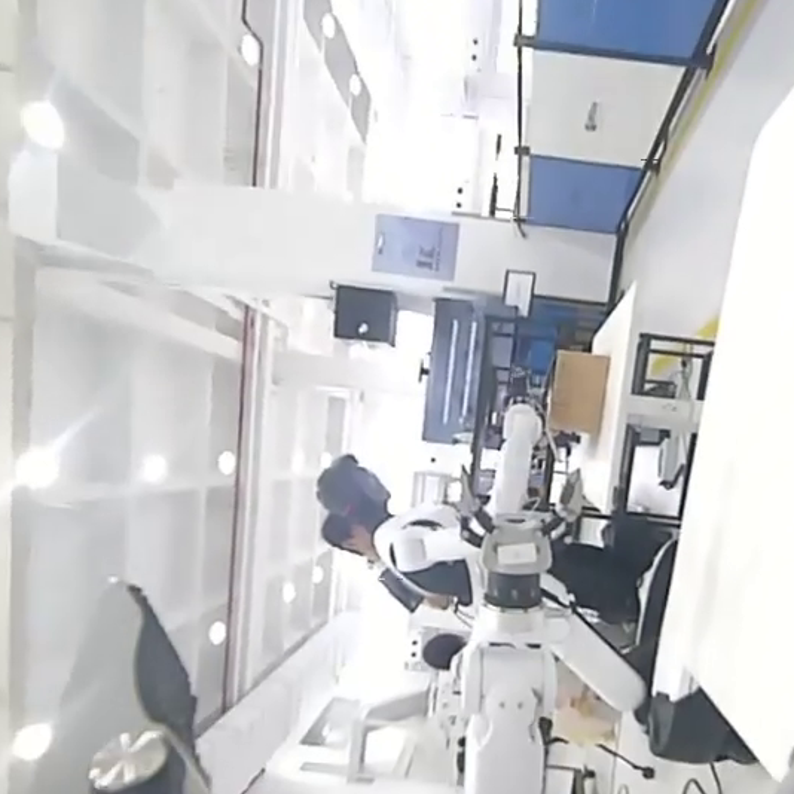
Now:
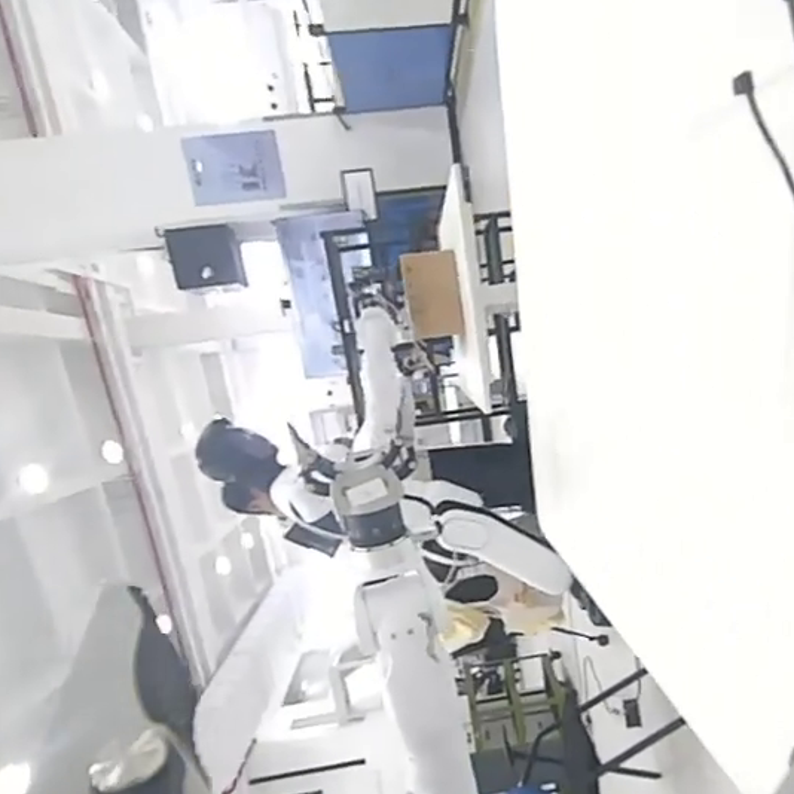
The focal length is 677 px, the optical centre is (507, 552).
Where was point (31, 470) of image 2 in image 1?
[155, 461]
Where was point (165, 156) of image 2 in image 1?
[359, 225]
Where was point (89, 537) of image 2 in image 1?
[181, 533]
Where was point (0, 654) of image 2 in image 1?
[70, 621]
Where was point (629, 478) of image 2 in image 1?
out of view
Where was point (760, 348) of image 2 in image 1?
out of view
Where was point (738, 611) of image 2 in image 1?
out of view
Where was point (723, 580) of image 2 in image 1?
out of view
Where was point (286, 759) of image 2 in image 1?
out of view
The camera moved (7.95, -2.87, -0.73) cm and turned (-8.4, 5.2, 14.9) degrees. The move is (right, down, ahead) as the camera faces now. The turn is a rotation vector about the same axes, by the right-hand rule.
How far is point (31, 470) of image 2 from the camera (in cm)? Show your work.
In image 1: (155, 461)
Lens distortion: too large to triangulate
Depth by eye ≈ 464.2 cm
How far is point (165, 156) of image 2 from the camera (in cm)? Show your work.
In image 1: (359, 225)
Lens distortion: too large to triangulate
Depth by eye ≈ 449.8 cm
